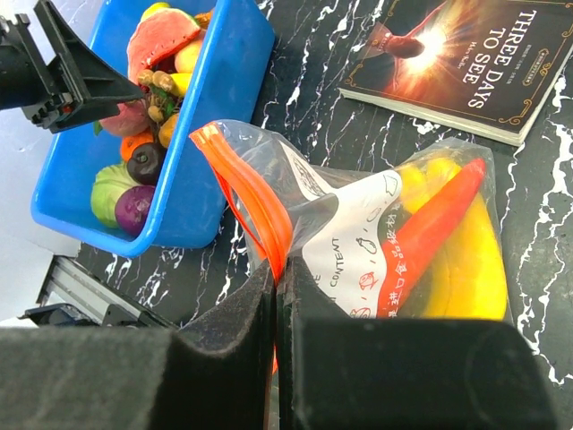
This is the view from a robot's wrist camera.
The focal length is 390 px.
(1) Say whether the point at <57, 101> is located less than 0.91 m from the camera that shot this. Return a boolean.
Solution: True
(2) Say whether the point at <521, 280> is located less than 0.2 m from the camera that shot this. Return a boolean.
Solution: False
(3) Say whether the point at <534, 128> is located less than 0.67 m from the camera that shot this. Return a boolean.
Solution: True
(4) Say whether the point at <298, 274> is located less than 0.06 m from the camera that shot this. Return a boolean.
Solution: False
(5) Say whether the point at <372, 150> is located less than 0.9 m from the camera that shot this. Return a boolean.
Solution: True
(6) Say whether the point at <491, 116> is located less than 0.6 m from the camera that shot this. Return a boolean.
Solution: True
